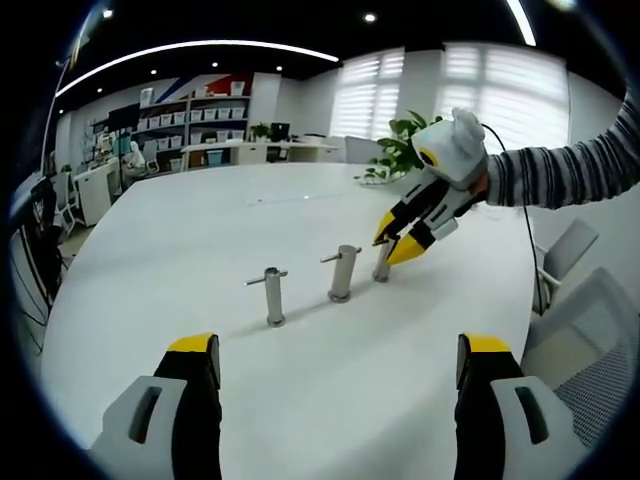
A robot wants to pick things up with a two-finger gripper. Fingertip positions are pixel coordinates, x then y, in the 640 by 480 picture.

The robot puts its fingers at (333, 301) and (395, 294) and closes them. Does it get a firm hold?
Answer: No

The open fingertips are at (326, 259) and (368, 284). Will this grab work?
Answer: Yes

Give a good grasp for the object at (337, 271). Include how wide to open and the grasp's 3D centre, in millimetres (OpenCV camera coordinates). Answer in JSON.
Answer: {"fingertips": [[305, 290], [365, 263]], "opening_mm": 89, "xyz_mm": [5, 33, 226]}

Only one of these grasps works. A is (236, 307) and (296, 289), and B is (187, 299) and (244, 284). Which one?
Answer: A

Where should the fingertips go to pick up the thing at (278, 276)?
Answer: [[229, 304], [305, 292]]

